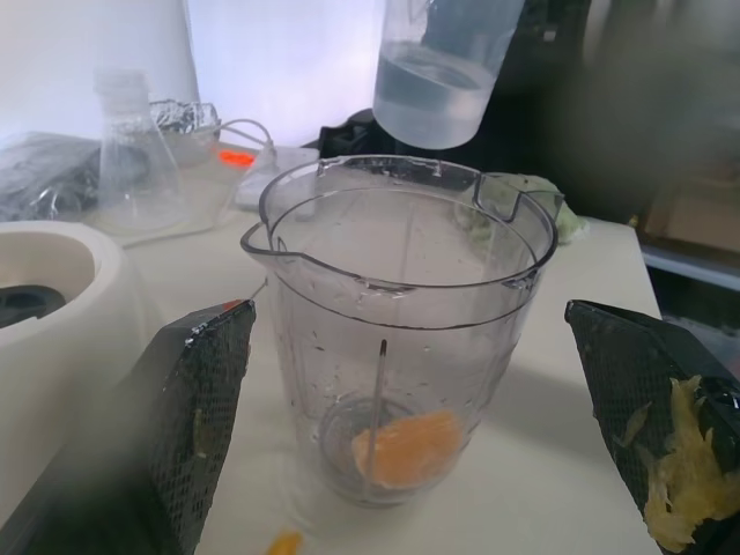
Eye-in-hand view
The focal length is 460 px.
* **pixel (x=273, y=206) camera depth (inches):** 7.7
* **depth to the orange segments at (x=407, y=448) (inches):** 8.7
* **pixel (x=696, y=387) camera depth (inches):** 2.4
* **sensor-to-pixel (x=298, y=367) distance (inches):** 7.8
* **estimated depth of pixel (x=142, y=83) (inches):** 19.1
